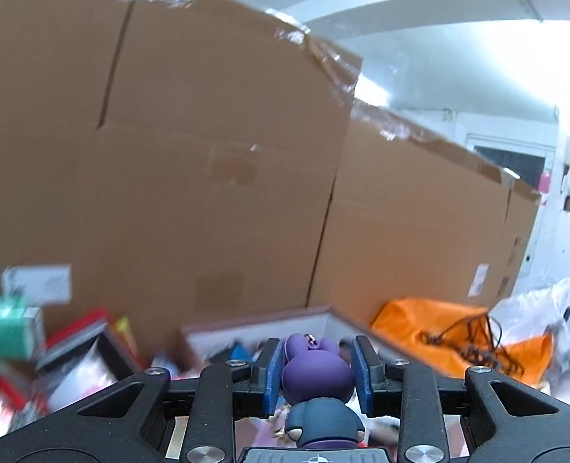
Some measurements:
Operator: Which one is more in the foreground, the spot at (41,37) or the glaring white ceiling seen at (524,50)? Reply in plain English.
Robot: The spot at (41,37) is closer to the camera.
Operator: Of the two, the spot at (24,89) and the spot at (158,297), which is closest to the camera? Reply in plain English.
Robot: The nearer one is the spot at (24,89).
